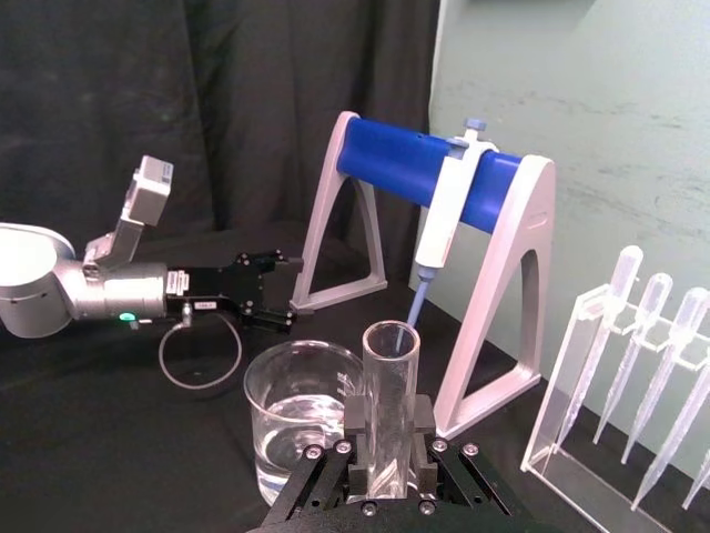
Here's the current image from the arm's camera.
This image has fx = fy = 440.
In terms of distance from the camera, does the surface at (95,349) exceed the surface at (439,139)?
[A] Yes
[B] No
A
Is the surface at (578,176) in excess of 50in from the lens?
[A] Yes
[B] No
B
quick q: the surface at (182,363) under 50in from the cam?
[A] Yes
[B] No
A
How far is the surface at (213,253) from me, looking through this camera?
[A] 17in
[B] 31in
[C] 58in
B
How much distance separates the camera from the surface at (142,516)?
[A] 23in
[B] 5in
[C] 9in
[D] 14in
D
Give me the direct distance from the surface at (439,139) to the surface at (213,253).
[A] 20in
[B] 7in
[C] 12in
A
